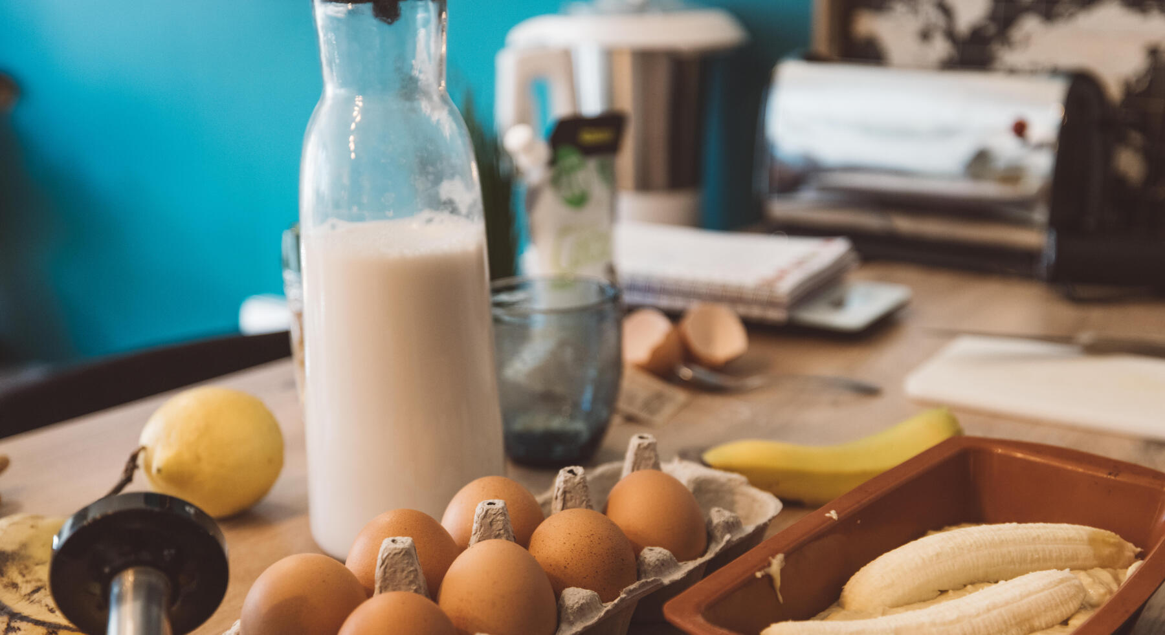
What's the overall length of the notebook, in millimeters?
about 206 millimetres
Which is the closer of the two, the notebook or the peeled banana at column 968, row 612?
the peeled banana
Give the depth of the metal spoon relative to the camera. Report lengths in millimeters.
about 1072 millimetres
